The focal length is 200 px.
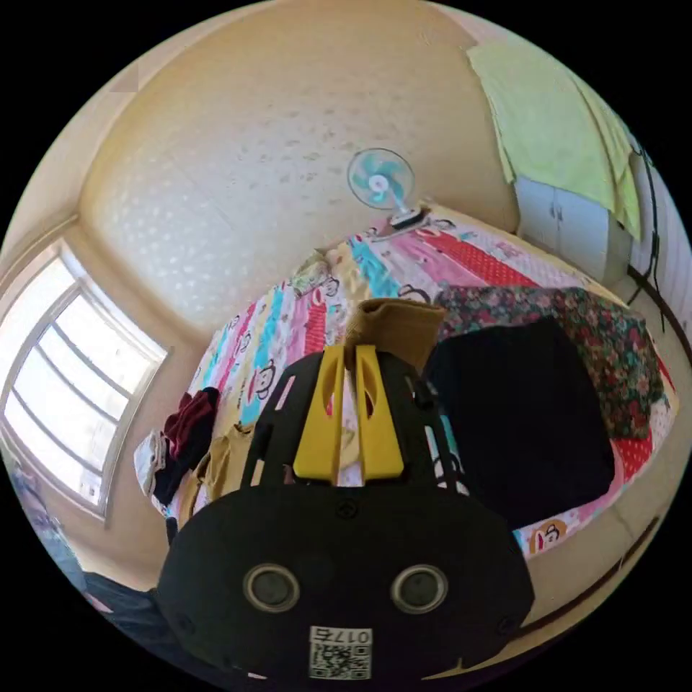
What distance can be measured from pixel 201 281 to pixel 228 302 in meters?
0.280

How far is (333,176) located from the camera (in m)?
0.913

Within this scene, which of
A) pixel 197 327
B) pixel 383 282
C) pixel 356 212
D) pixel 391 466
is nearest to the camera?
pixel 391 466

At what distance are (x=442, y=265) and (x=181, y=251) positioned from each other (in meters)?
1.678

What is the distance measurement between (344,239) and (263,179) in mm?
645

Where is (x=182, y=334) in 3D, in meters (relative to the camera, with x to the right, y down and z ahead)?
(-1.583, -0.182, 1.573)

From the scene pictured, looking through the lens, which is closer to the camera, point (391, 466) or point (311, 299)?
point (391, 466)

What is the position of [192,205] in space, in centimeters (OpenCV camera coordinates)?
(-101.9, -96.7, 88.1)

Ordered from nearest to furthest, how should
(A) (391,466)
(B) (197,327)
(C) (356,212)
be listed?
(A) (391,466) < (C) (356,212) < (B) (197,327)

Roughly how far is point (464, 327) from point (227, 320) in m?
1.749

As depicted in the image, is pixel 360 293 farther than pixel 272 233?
No

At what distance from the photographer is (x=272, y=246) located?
1189 mm

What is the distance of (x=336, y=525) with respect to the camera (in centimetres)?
4.0

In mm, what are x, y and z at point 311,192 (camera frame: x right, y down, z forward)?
(-208, -950, 975)

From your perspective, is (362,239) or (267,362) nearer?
(267,362)

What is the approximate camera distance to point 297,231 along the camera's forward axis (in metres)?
1.136

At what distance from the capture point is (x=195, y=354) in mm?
1607

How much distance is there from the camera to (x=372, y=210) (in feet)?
3.532

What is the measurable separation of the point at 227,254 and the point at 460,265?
1413mm

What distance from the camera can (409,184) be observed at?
2.451 feet

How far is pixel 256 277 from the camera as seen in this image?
133.2cm

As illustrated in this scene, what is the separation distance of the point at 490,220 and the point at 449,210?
0.626m

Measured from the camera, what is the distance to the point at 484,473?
0.211 meters
